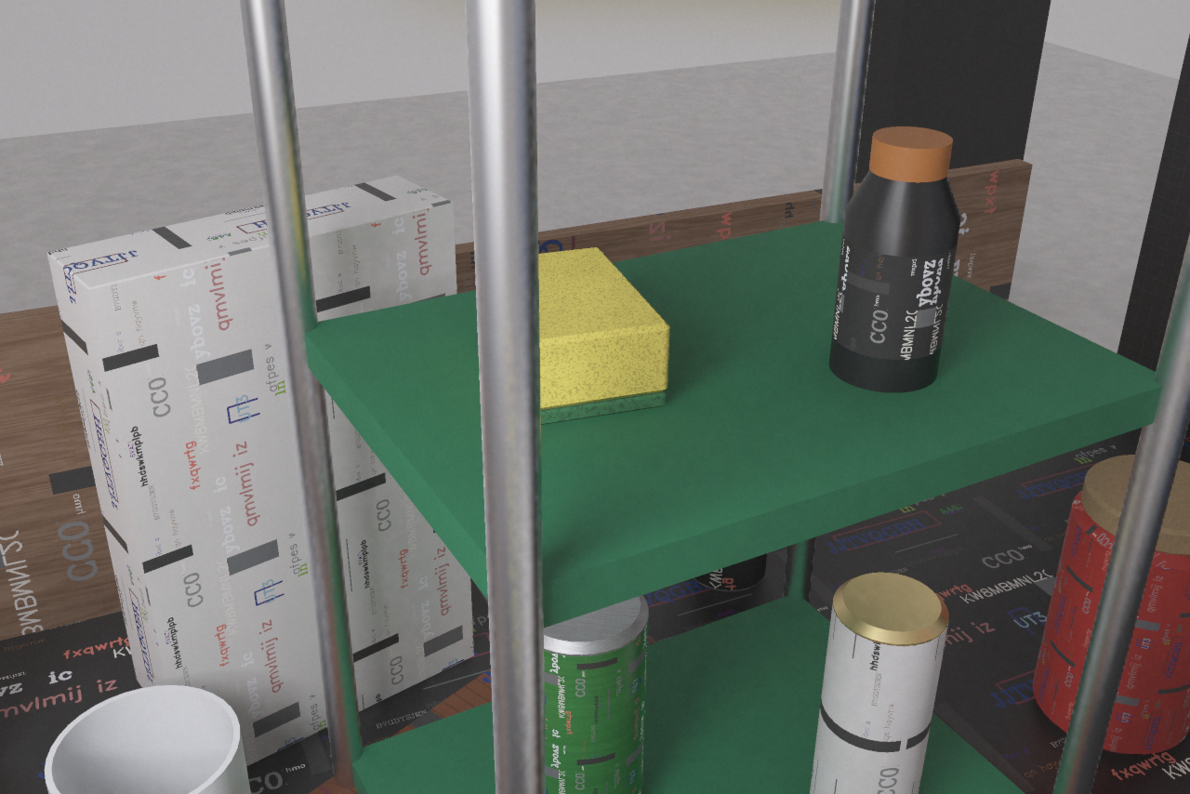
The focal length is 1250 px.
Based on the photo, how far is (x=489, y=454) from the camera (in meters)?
0.356

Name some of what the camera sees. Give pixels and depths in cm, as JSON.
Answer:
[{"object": "box", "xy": [230, 460], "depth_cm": 61.1}, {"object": "sponge", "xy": [597, 340], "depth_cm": 47.0}]

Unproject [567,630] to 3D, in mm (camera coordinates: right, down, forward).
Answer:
(-13, 108, 579)

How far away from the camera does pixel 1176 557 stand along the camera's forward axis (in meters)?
0.641

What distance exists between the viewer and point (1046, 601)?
83.1 cm

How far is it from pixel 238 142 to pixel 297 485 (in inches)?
161.76

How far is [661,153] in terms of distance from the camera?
440.1 centimetres

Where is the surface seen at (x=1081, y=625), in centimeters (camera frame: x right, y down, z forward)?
(26.6, 12.5, 68.4)

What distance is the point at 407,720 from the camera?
72.6 cm

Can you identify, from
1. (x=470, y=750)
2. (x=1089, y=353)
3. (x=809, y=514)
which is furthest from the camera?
(x=470, y=750)

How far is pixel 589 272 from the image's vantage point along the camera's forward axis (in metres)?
0.521

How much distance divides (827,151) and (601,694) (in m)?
0.308

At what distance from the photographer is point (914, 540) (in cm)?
89.2

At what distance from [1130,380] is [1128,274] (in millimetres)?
3202

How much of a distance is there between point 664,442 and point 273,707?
33.6cm

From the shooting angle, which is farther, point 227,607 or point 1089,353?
point 227,607

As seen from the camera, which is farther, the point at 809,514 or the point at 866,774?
the point at 866,774

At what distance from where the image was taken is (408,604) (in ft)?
2.374
